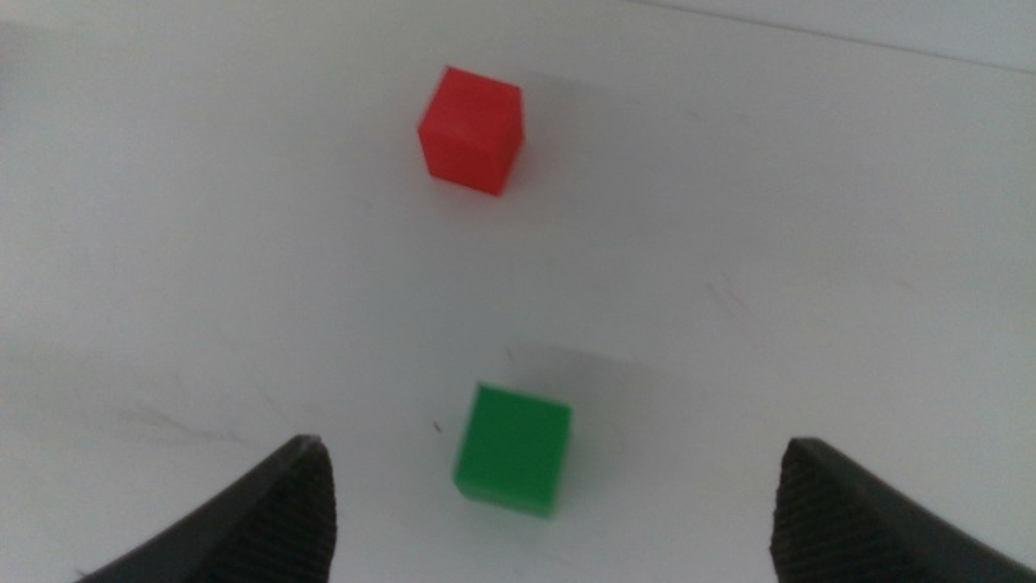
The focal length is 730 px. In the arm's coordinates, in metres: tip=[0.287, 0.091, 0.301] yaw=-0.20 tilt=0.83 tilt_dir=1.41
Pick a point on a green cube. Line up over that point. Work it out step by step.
Green cube: pixel (513, 447)
Where the gripper would land: below the picture
Error right in the picture ≈ -0.021 m
Error up in the picture ≈ 0.072 m
Picture right, in the arm's axes = (cos(yaw), sin(yaw)) = (cos(-0.20), sin(-0.20)) = (0.980, -0.199)
Picture up, in the arm's axes = (-sin(yaw), cos(yaw)) = (0.199, 0.980)
Move = error right · picture right + error up · picture up = -0.021 · (0.980, -0.199) + 0.072 · (0.199, 0.980) = (-0.006, 0.075) m
Goal = tip + move = (0.287, 0.091) + (-0.006, 0.075) = (0.281, 0.166) m
Length of the move = √((-0.006)² + 0.075²) = 0.075 m
Lined up before moving (within 0.02 m)? 0.075 ≥ 0.02, so no
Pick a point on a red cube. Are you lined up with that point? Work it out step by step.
Red cube: pixel (471, 128)
Where the gripper would land: below the picture
Error right in the picture ≈ -0.048 m
Error up in the picture ≈ 0.270 m
Picture right, in the arm's axes = (cos(yaw), sin(yaw)) = (cos(-0.20), sin(-0.20)) = (0.980, -0.199)
Picture up, in the arm's axes = (-sin(yaw), cos(yaw)) = (0.199, 0.980)
Move = error right · picture right + error up · picture up = -0.048 · (0.980, -0.199) + 0.270 · (0.199, 0.980) = (0.007, 0.274) m
Goal = tip + move = (0.287, 0.091) + (0.007, 0.274) = (0.294, 0.365) m
Length of the move = √(0.007² + 0.274²) = 0.274 m
Lined up (within 0.02 m)? 0.274 ≥ 0.02, so no
